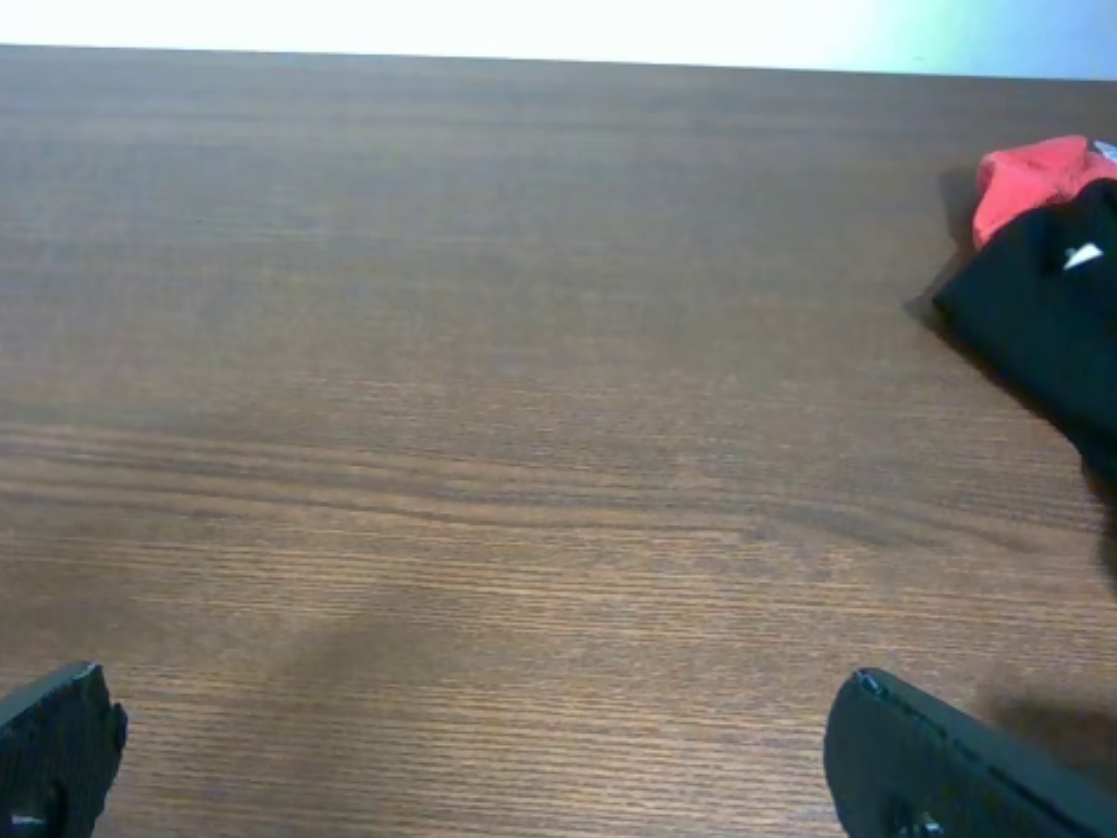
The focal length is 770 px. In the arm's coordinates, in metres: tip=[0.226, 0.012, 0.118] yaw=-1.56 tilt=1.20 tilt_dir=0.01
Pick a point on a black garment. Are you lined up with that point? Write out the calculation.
Black garment: at (1106, 332)
Going straight down, the gripper lands: below the image
Offset right in the image ~ 0.257 m
Offset up in the image ~ 0.204 m
Image right, in the arm's axes = (cos(yaw), sin(yaw)) = (cos(-1.56), sin(-1.56)) = (0.011, -1.000)
Image up, in the arm's axes = (-sin(yaw), cos(yaw)) = (1.000, 0.011)
Move = offset right * image right + offset up * image up = 0.257 * (0.011, -1.000) + 0.204 * (1.000, 0.011) = (0.207, -0.255) m
New position = tip + move = (0.226, 0.012) + (0.207, -0.255) = (0.433, -0.243) m
Distance to move = sqrt(0.207**2 + (-0.255)**2) = 0.328 m
Lined up (within 0.02 m)? 0.328 >= 0.02, so no
